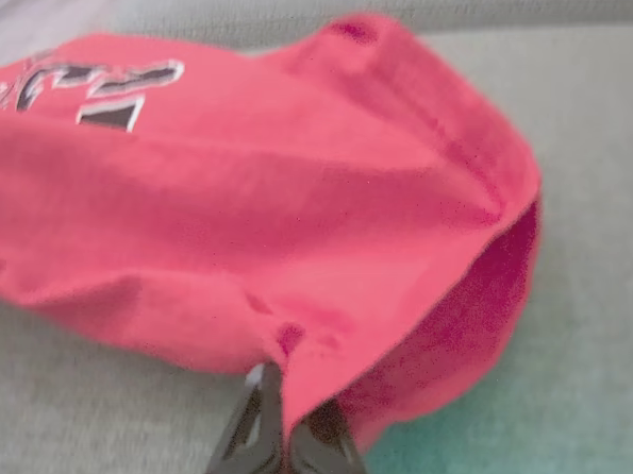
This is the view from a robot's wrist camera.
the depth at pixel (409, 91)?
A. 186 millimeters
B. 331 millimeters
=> A
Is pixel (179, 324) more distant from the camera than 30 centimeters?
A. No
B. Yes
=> A
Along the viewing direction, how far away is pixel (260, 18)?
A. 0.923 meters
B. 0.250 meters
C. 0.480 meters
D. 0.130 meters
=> C
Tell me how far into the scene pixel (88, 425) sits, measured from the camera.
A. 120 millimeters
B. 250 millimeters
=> A
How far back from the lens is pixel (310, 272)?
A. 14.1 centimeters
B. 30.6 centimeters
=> A
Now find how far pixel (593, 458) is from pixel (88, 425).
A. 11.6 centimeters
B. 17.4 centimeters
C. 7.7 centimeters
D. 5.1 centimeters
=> A
